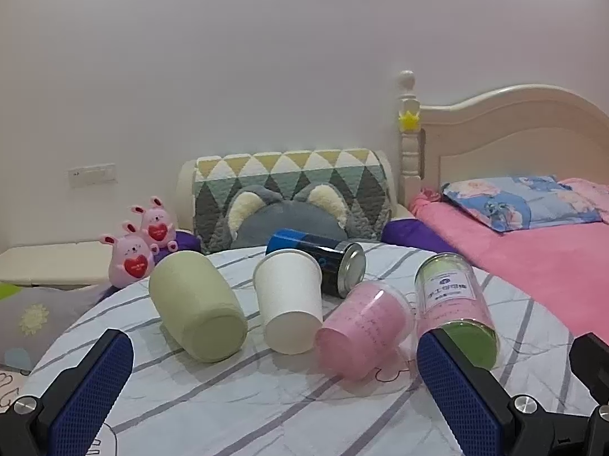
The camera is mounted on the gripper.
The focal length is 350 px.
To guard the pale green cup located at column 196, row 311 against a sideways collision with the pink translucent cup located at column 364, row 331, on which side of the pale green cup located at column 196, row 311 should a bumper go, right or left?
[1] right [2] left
[1] right
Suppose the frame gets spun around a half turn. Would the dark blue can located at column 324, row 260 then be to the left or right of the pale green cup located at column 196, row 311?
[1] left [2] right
[1] left
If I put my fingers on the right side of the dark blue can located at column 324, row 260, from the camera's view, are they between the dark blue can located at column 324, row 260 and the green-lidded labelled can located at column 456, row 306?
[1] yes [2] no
[1] yes
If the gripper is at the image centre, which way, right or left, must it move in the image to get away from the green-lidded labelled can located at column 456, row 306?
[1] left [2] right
[1] left
